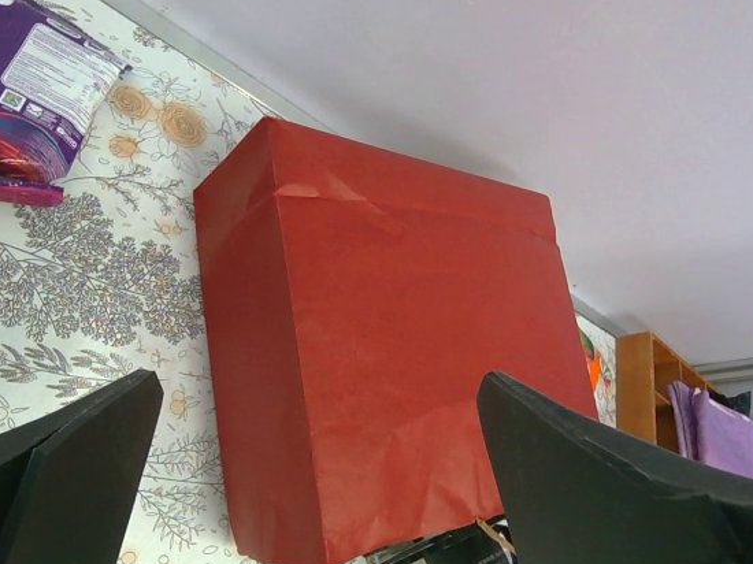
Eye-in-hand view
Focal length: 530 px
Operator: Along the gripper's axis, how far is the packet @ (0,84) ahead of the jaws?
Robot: That'd be 23.1 cm.
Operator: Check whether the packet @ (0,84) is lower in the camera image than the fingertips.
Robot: No.
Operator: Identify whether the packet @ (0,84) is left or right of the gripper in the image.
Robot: Confirmed: left.
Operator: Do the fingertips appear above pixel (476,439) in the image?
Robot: Yes.
